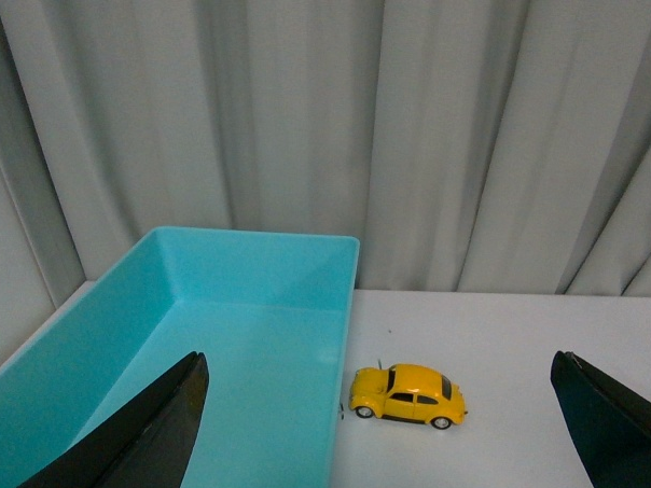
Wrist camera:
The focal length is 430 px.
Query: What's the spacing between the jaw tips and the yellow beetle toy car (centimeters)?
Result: 29.4 cm
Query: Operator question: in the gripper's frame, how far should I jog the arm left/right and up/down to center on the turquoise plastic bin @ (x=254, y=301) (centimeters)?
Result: left by 10.7 cm, down by 23.7 cm
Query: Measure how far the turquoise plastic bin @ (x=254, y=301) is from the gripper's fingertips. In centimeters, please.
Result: 44.7 cm
